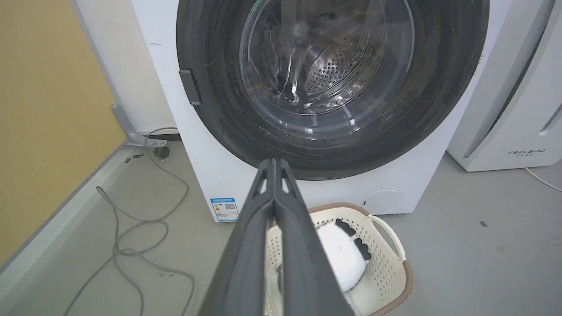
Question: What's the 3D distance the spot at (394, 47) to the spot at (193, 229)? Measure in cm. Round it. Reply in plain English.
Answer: In the real scene, the spot at (394, 47) and the spot at (193, 229) are separated by 73 centimeters, point to point.

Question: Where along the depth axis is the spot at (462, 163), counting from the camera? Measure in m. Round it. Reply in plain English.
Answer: The depth of the spot at (462, 163) is 0.80 meters.

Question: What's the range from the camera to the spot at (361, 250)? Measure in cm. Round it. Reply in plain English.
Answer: Measured from the camera, the spot at (361, 250) is 49 centimeters away.

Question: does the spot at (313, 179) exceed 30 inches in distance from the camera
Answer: No

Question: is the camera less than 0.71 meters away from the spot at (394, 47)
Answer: Yes

